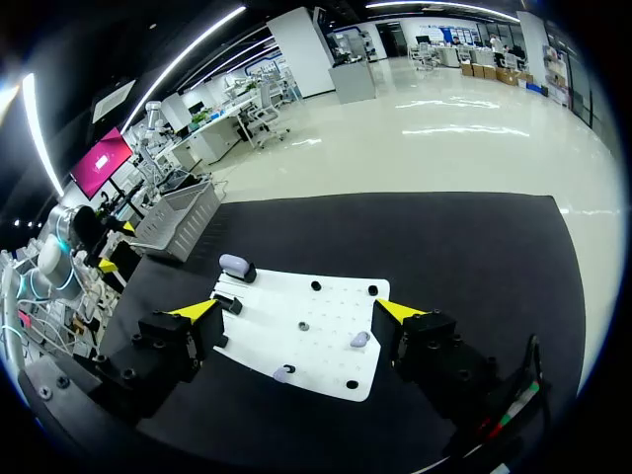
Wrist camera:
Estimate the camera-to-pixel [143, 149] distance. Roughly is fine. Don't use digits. One hundred ninety-six centimetres.
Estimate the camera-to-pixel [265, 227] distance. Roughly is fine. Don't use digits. Forty-three centimetres.
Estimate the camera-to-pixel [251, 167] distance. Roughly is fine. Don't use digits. Two hundred sixty-seven centimetres.
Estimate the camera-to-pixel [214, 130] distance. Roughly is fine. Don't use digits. Three hundred twenty-seven centimetres.
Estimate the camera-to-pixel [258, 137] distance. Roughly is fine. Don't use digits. Three hundred twenty-eight centimetres.
